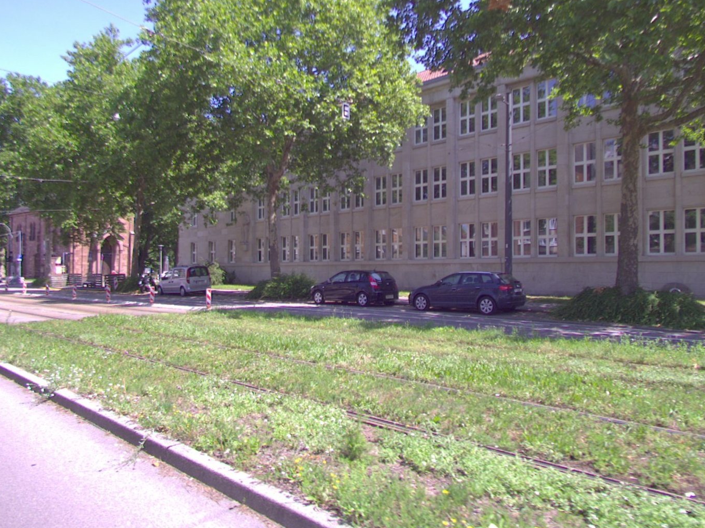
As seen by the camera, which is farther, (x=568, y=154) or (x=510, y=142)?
(x=510, y=142)

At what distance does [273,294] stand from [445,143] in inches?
534

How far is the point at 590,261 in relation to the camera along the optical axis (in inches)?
960

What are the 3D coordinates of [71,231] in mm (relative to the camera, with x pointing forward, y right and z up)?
(58346, -31498, 3556)

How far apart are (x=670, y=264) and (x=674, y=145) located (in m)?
5.12

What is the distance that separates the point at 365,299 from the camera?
20.5m

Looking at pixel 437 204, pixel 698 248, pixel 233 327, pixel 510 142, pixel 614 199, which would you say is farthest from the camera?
pixel 437 204

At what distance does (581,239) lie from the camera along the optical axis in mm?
25969

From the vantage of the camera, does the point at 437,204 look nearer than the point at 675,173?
No

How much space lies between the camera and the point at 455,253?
29876 mm

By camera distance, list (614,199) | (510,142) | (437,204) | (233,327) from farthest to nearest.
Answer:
(437,204)
(510,142)
(614,199)
(233,327)

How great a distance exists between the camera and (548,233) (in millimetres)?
26340

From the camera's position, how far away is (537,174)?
26776 millimetres

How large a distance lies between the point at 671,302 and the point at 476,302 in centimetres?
563

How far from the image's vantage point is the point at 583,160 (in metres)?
25.1

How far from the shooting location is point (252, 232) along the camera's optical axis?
4352 cm

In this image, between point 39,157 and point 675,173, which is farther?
point 39,157

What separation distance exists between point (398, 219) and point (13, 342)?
26362 mm

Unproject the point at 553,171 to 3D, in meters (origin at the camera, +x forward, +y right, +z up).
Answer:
(27.89, 10.98, 4.89)

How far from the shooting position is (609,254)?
23.7 m

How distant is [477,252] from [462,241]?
1818 mm

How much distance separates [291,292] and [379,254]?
10789mm

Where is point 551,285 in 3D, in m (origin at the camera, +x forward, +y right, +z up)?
(25.69, 9.95, -1.05)
